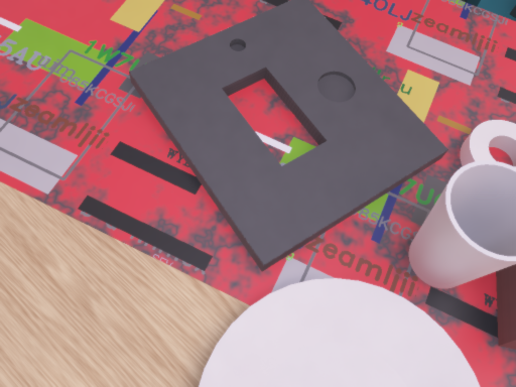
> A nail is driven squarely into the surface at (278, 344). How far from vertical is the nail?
Roughly 22 degrees.
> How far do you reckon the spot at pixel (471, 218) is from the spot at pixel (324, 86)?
Roughly 0.17 m.
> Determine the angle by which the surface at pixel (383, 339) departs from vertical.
Roughly 68 degrees.
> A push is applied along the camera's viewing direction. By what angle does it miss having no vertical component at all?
Roughly 63 degrees.
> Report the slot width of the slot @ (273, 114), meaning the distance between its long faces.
Roughly 0.05 m.
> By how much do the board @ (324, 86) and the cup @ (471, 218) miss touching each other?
Roughly 0.04 m.
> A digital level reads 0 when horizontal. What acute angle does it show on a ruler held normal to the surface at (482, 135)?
Roughly 90 degrees.
